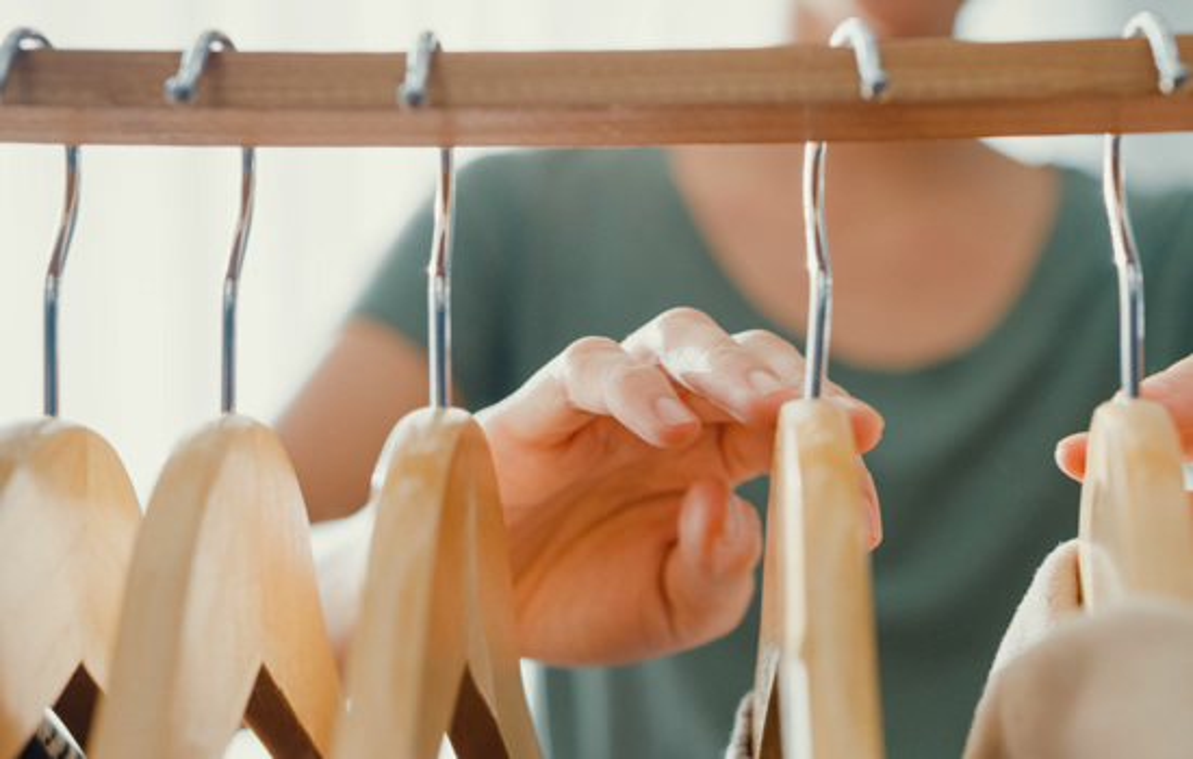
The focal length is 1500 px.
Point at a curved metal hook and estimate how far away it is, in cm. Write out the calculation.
Position in the image: (816, 209)
Edges: (807, 395), (860, 22)
Size in pixels = √((860 - 807)² + (395 - 22)²) = 377 px
True size ≈ 10.0 cm
Distance from the camera = focal length × true size / size in pixels = 1500 × 10.0 / 377 = 39.8 cm
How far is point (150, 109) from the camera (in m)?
0.396
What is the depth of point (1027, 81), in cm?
38.3
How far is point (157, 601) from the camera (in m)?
0.362
